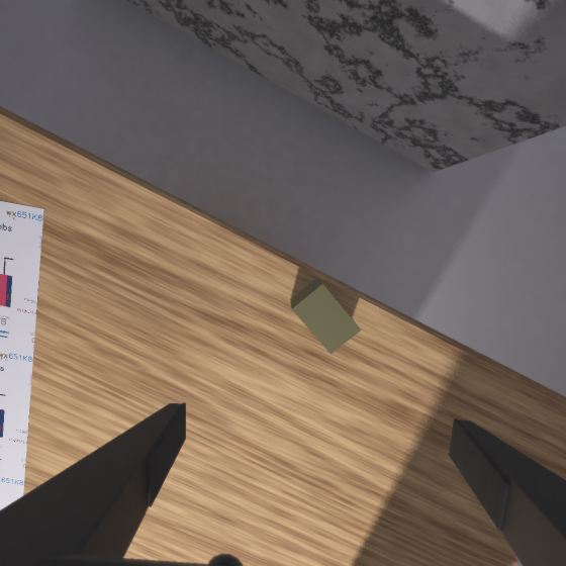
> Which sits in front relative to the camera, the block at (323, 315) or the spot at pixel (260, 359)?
The block at (323, 315).
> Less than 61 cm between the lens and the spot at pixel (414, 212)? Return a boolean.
False
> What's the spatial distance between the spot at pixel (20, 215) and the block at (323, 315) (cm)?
18.5 cm.
